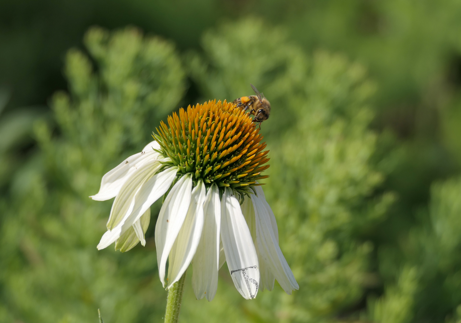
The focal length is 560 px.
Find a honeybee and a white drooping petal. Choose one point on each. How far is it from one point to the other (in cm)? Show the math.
Honeybee: at (255, 106), depth ≈ 21.0 cm
White drooping petal: at (208, 248), depth ≈ 14.4 cm
Gap in the image plane ≈ 4.6 cm
Depth gap = 21.0 - 14.4 = 6.6 cm
Distance = sqrt(gap in the image plane^2 + depth gap^2) = sqrt(4.6^2 + 6.6^2) = 8.0 cm
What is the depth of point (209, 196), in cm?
15.0
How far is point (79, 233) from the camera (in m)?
0.264
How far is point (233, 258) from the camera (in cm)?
14.2
